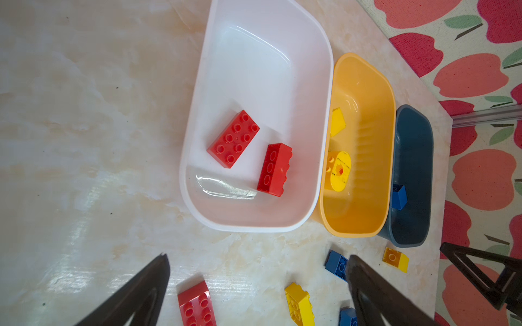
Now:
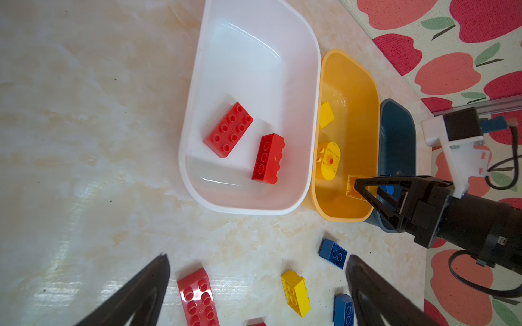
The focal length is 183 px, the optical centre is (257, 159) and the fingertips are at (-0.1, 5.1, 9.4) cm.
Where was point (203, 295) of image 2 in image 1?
[203, 311]
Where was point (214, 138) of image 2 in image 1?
[218, 149]
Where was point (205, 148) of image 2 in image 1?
[209, 157]
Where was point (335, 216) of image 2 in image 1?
[343, 232]
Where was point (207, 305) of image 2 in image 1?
[207, 321]
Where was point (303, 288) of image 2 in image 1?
[307, 302]
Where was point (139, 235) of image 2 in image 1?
[140, 248]
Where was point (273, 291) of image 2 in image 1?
[276, 305]
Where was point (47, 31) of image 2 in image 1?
[47, 39]
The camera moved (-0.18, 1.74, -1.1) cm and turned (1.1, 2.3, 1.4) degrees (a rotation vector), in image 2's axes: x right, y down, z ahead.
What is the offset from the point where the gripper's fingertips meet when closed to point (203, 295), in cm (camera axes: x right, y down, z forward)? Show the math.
Same point in image 1: (203, 311)
Lens distortion: small
Corrected for the turn = (203, 311) rotated by (-1.1, -2.3, -1.4) degrees = (198, 320)
Shift in y = 320 - 295 = 25 px
Pixels from centre = 320 - 159 = 161 px
Depth = (focal length * move down - pixels from centre * move ahead) / shift = (183 * 1.74 - 161 * (-1.1)) / 25 = (318.42 - (-177.1)) / 25 = 495.52 / 25 = 19.8 cm
Right of the camera ~ -5.9 cm
Down from the camera ~ 13.8 cm
From the fingertips = (right, down, depth) - fingertips = (-5.9, 13.8, 19.8) - (-0.1, 5.1, 9.4) = (-5.8, 8.7, 10.4) cm
Between the fingers? no
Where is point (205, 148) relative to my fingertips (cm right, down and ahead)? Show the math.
Same point in image 1: (209, 157)
Lens distortion: small
Corrected for the turn = (209, 157) rotated by (-1.1, -2.3, -1.4) degrees = (201, 162)
Shift in y = 162 - 148 = 14 px
Pixels from centre = 162 - 159 = 3 px
Depth = (focal length * move down - pixels from centre * move ahead) / shift = (183 * 1.74 - 3 * (-1.1)) / 14 = (318.42 - (-3.3)) / 14 = 321.72 / 14 = 23.0 cm
Right of the camera = (x - centre x) * depth / focal length = (205 - 257) * 23.0 / 183 = -6.5 cm
Down from the camera = (y - centre y) * depth / focal length = (148 - 159) * 23.0 / 183 = -1.4 cm
From the fingertips = (right, down, depth) - fingertips = (-6.5, -1.4, 23.0) - (-0.1, 5.1, 9.4) = (-6.4, -6.5, 13.6) cm
Between the fingers? no
